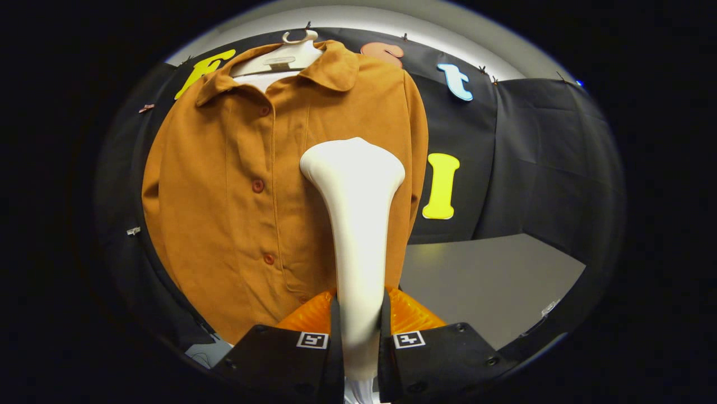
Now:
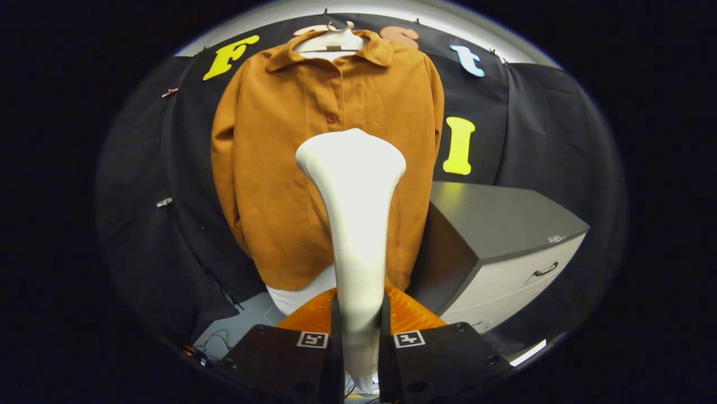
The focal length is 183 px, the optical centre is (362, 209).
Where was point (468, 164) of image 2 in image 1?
[451, 207]
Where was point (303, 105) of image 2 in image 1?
[224, 161]
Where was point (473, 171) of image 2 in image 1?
[456, 215]
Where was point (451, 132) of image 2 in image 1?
[433, 171]
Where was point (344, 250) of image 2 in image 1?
moved
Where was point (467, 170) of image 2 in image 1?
[449, 214]
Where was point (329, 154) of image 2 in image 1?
moved
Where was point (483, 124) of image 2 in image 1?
[468, 158]
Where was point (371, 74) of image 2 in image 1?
[319, 107]
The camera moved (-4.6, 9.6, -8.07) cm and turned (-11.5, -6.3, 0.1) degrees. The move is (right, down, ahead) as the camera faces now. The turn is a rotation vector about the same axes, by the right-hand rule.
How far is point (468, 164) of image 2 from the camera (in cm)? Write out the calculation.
In image 1: (451, 207)
Lens distortion: too large to triangulate
Depth by eye ≈ 77.3 cm
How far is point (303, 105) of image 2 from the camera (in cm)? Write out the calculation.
In image 1: (224, 161)
Lens distortion: too large to triangulate
Depth by eye ≈ 23.9 cm
